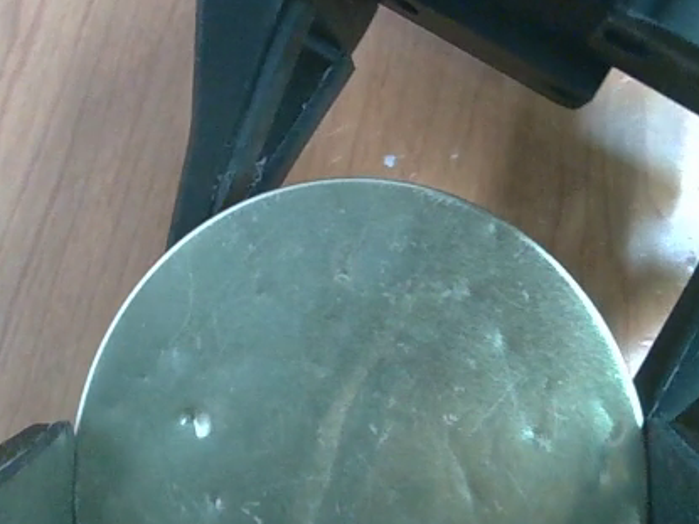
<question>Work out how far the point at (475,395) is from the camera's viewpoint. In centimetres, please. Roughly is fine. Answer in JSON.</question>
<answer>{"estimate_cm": 9}</answer>
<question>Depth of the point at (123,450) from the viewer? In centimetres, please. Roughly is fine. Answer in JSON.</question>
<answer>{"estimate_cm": 10}</answer>
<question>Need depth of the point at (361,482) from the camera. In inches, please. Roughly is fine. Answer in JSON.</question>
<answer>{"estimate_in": 4}</answer>
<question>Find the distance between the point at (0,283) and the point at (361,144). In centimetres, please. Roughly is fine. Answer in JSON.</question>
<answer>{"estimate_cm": 10}</answer>
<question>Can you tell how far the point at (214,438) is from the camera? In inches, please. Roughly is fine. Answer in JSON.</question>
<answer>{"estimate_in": 4}</answer>
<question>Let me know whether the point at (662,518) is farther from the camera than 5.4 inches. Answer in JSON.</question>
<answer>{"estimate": false}</answer>
